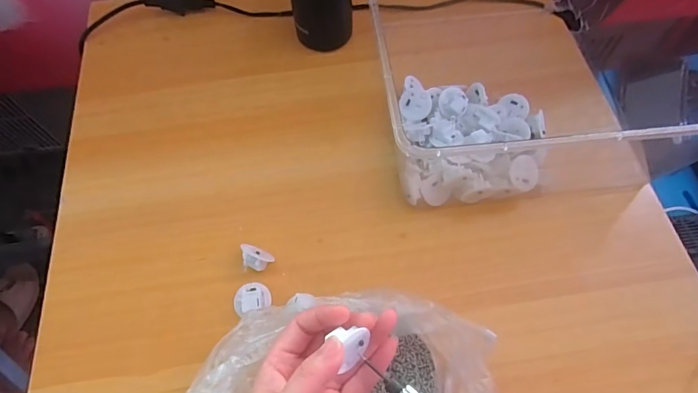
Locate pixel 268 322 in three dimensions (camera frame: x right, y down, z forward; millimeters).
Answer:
(-62, 97, 325)

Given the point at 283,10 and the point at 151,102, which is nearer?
the point at 151,102

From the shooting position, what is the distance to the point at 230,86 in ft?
1.663

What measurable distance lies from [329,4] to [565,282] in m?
0.385

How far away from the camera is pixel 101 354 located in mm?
364

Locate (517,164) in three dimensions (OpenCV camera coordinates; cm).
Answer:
(16.1, -3.0, 40.2)

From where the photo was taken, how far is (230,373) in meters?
0.307

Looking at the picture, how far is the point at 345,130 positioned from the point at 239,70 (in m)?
0.166

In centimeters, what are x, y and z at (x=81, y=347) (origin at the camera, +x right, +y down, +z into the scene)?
(-23.3, 13.2, 36.5)

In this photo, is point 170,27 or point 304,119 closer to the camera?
point 304,119

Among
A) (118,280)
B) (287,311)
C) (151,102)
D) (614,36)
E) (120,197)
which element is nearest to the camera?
(287,311)

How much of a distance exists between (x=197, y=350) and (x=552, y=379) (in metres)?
0.301

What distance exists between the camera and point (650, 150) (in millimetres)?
531

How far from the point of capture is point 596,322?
368mm

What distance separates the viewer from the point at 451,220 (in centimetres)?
42.4

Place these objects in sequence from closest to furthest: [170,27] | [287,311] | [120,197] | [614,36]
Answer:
1. [287,311]
2. [120,197]
3. [170,27]
4. [614,36]

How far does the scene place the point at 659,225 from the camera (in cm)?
42.2

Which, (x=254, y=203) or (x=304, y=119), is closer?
(x=254, y=203)

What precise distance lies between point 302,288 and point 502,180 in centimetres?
21.7

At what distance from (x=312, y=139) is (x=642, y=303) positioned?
357mm

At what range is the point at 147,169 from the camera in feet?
1.480

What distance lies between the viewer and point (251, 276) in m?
0.392

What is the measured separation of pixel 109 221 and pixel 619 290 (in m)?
0.494
